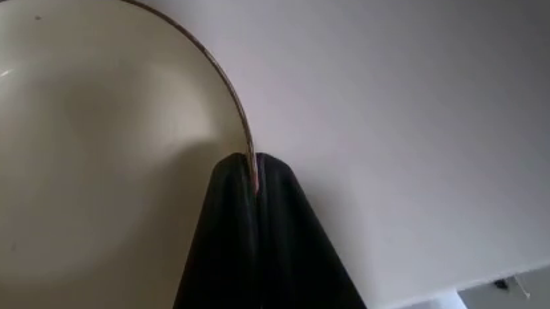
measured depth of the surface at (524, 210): 130 millimetres
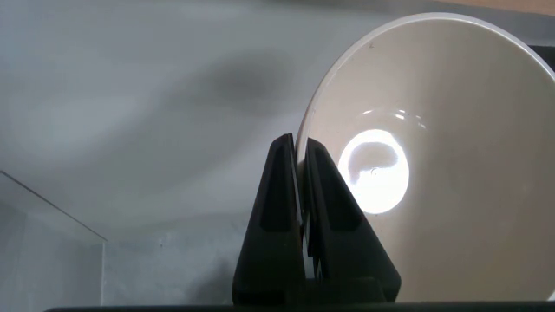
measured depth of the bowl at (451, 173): 169 millimetres
